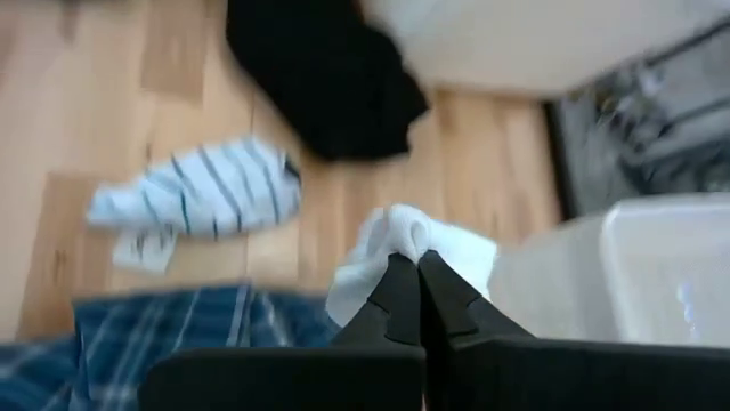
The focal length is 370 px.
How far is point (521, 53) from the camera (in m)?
0.349
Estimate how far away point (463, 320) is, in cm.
6.7
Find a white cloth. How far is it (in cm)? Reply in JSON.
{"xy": [224, 190], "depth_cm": 27.4}
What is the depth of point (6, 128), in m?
0.242
